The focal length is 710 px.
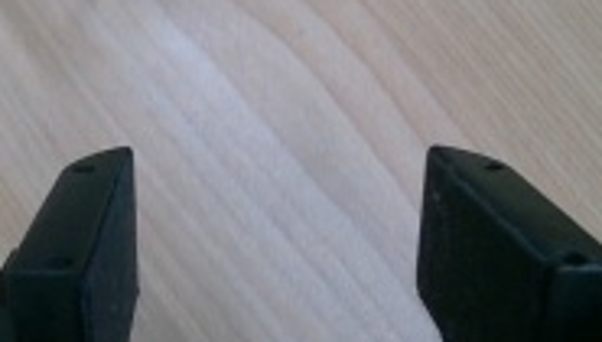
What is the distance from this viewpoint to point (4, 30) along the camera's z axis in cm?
15.5

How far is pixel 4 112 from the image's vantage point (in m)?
0.150

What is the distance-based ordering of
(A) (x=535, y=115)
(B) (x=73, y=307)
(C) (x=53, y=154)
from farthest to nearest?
(A) (x=535, y=115) → (C) (x=53, y=154) → (B) (x=73, y=307)

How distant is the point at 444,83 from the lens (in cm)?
19.4

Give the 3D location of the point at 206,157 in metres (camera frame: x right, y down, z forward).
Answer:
(-0.022, -0.003, 0.164)

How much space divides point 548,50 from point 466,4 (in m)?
0.027

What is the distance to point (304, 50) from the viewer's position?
181 millimetres

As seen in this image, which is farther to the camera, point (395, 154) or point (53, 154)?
point (395, 154)

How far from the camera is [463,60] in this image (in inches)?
7.81

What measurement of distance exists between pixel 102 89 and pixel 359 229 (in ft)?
0.228

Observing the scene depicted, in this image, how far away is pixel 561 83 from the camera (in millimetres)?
208

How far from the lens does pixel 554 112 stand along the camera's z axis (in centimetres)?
20.4

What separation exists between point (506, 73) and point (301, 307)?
90 millimetres

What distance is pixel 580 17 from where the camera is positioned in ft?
0.715

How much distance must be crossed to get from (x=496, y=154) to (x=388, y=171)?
3.2cm

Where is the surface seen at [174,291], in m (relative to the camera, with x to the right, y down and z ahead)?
(-0.028, 0.026, 0.153)

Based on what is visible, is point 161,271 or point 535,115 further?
point 535,115

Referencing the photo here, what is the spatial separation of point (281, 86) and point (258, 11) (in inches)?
0.82

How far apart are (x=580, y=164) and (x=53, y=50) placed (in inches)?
5.61

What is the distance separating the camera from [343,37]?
187 millimetres

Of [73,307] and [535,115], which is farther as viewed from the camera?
[535,115]

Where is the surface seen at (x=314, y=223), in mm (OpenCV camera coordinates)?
(3, 12, 169)

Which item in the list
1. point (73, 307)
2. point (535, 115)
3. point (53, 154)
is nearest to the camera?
point (73, 307)
